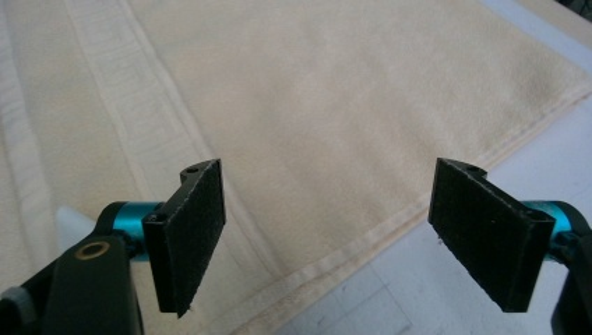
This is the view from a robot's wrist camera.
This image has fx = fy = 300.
**Question:** Is pixel column 489, row 53 at less than 34 centimeters from the camera? Write 1 for yes and 0 for no.
**Answer:** 1

**Question:** closer to camera: pixel column 398, row 263 or pixel column 503, row 205?
**Answer:** Pixel column 503, row 205

**Question:** What's the distance between pixel column 425, row 67 and pixel column 503, row 205? Answer in centimeters.
**Answer:** Approx. 18.0 centimeters

**Question:** Am I right that pixel column 374, row 299 is closer to the camera than pixel column 425, row 67, or not? Write 1 for yes and 0 for no.
**Answer:** 1

**Question:** Which one is closer to the lens, pixel column 324, row 208 or pixel column 317, row 300, in this image?
**Answer:** Pixel column 317, row 300

**Question:** Find the distance between pixel column 317, row 300 and pixel column 398, row 263. Answer in centimeters.
**Answer:** Approx. 4.6 centimeters

